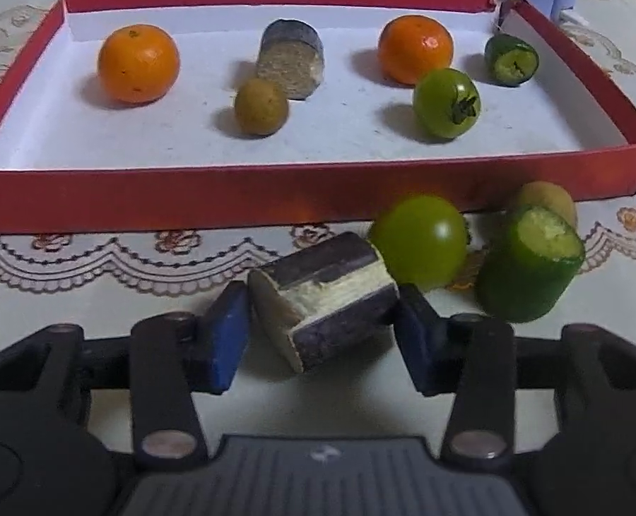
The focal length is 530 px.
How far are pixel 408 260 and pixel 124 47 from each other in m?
0.172

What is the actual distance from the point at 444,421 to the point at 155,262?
0.116 metres

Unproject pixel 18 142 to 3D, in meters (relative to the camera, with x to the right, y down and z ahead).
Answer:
(-0.149, -0.051, 0.225)

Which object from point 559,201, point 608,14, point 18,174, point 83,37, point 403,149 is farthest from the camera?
point 608,14

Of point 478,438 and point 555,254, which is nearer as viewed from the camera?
point 478,438

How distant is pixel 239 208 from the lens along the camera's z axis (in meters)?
0.195

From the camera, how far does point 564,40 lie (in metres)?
0.288

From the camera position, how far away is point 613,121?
0.816 ft

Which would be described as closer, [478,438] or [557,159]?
[478,438]

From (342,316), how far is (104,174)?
98mm

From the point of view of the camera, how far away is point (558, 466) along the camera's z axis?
5.8 centimetres

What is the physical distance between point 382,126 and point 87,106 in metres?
0.157

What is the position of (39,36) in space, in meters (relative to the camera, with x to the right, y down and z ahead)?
(-0.160, -0.120, 0.250)

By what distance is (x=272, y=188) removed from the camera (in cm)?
18.8

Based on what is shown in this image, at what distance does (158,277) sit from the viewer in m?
0.186

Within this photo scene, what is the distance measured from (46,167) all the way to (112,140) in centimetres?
3.5

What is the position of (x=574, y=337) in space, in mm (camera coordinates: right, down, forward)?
(49, 17, 92)

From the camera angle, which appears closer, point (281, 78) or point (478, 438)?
point (478, 438)

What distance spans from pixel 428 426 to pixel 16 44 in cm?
34.5

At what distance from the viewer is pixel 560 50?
29.2 cm

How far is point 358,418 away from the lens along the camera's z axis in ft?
0.507

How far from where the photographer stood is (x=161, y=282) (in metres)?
0.185

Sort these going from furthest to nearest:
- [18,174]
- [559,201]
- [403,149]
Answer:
[403,149] → [559,201] → [18,174]
